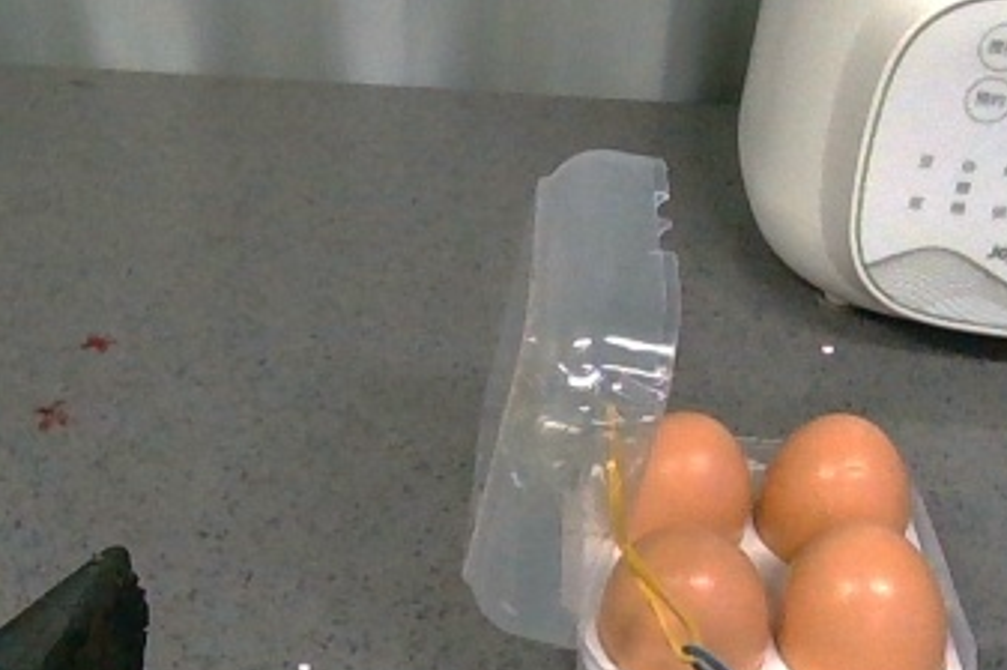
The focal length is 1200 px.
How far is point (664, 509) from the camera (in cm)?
32.0
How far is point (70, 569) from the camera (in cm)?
35.8
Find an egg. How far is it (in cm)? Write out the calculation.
Position in the image: (865, 611)
Endpoints: (781, 613), (945, 613)
Apparent size = 945 - 781 = 164 px
Actual size ≈ 3.9 cm
Depth = focal length * actual size / apparent size = 1200 * 3.9 / 164 = 28.5 cm
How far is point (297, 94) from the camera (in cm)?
71.8
